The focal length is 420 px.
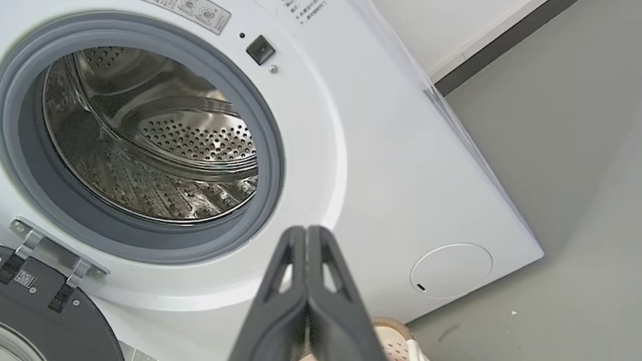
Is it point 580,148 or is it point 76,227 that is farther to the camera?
point 580,148

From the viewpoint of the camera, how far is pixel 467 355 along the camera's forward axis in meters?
0.60

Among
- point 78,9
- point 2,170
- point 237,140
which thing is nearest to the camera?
point 78,9

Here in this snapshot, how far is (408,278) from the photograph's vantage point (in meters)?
0.60

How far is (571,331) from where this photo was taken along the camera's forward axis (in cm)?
53.2

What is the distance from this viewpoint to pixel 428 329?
26.46 inches

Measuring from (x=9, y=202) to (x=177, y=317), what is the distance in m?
0.29

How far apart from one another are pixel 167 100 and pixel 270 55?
50.4 cm

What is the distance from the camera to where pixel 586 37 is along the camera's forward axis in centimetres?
89.1

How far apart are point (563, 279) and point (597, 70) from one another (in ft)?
1.46

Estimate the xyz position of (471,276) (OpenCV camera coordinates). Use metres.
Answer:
(0.217, 0.138, 0.608)

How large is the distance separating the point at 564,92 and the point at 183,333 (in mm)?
823

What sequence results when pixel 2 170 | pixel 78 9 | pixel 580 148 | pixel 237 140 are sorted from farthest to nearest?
pixel 237 140 > pixel 580 148 > pixel 2 170 > pixel 78 9

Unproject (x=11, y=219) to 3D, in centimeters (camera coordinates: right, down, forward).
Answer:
(-42.8, 5.3, 55.0)

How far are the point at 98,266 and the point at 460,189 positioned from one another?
0.52 metres

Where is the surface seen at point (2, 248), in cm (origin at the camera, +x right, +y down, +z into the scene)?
(-42.3, 8.9, 52.3)

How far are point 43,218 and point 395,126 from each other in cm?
48.1

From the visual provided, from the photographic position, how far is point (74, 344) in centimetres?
53.1

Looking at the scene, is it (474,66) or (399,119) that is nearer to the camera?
(399,119)

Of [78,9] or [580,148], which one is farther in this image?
[580,148]

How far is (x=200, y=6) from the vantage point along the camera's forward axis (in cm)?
41.2

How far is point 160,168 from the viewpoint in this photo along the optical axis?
3.019ft

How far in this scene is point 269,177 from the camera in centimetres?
51.5
